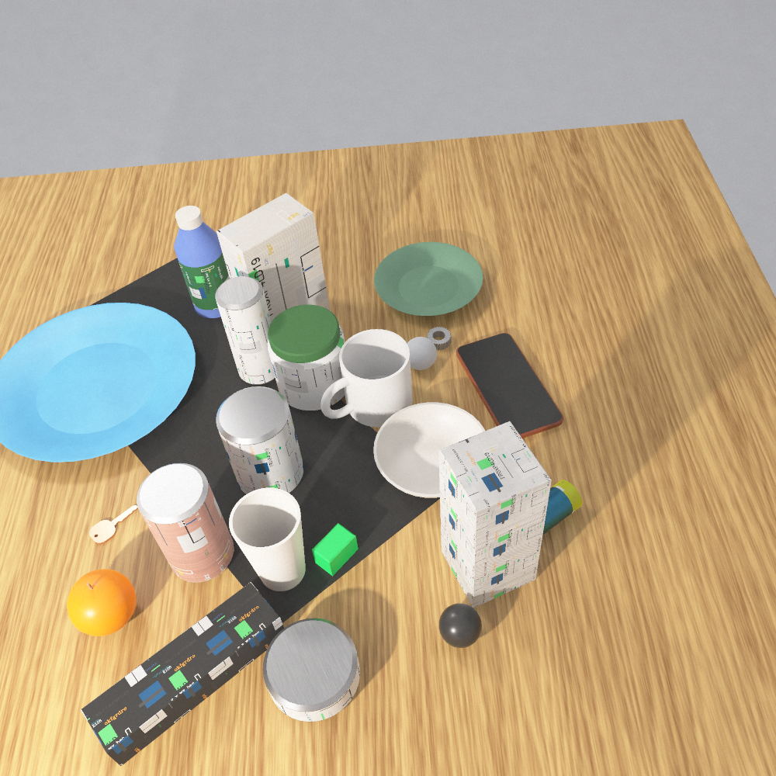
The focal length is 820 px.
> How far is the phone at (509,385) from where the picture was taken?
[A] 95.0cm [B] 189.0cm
A
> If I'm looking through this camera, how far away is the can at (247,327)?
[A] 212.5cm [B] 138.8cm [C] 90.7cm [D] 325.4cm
C
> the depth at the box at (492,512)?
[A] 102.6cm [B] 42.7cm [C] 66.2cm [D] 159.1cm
C
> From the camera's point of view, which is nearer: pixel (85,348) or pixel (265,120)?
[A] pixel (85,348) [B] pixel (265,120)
A
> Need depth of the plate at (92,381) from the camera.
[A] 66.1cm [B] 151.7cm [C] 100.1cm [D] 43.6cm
C
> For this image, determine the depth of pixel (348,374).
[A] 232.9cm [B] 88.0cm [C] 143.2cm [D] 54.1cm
B
